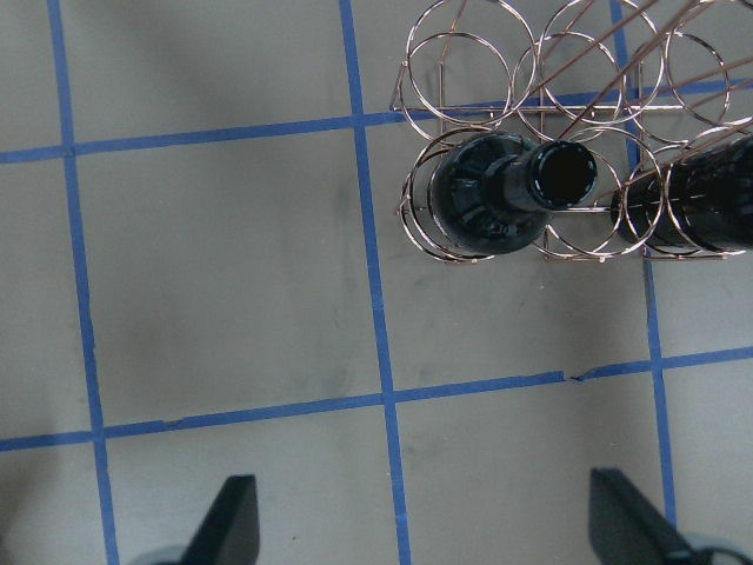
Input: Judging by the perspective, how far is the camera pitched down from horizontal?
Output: about 88 degrees
